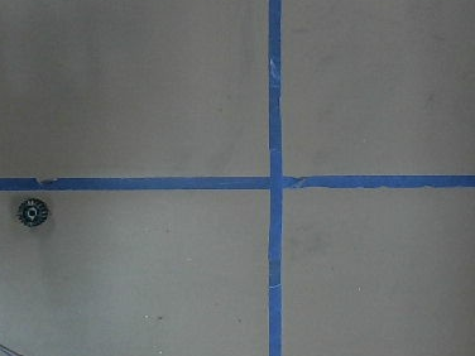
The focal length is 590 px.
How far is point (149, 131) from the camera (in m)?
0.47
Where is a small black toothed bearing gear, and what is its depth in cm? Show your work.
Location: (32, 213)
Endpoints: (17, 212), (48, 212)
Size in pixels = 48 - 17 = 31 px
Real size ~ 2.4 cm
Distance = focal length * real size / size in pixels = 590 * 2.4 / 31 = 45.7 cm
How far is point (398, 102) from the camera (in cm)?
47.1
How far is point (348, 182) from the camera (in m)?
0.47
